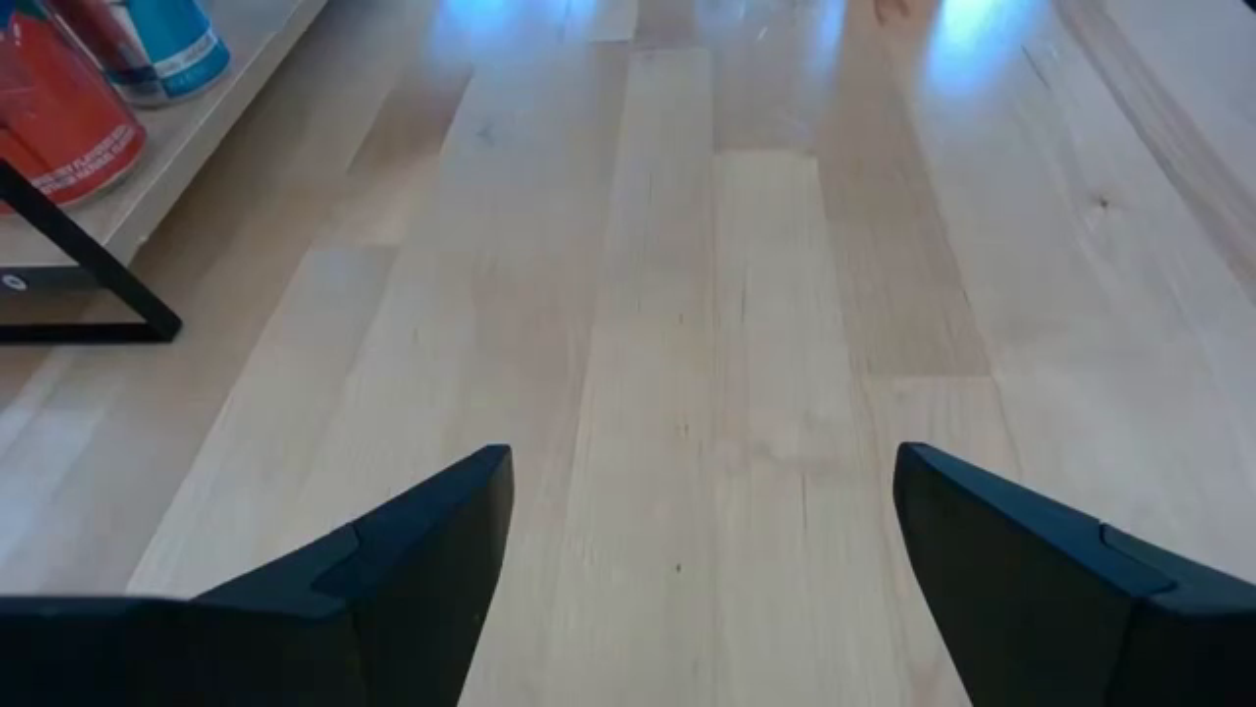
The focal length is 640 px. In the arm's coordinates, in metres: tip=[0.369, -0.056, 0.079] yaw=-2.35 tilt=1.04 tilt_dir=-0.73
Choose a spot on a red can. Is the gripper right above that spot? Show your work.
Red can: pixel (71, 134)
Where the gripper would land: (697, 627)
Offset right in the picture ~ -0.219 m
Offset up in the picture ~ 0.156 m
Picture right, in the arm's axes = (cos(yaw), sin(yaw)) = (cos(-2.35), sin(-2.35)) = (-0.703, -0.711)
Picture up, in the arm's axes = (-sin(yaw), cos(yaw)) = (0.711, -0.703)
Move = offset right * picture right + offset up * picture up = -0.219 * (-0.703, -0.711) + 0.156 * (0.711, -0.703) = (0.265, 0.046) m
New position = tip + move = (0.369, -0.056) + (0.265, 0.046) = (0.634, -0.010) m
Length of the move = sqrt(0.265**2 + 0.046**2) = 0.269 m
Lined up (within 0.02 m)? 0.269 >= 0.02, so no
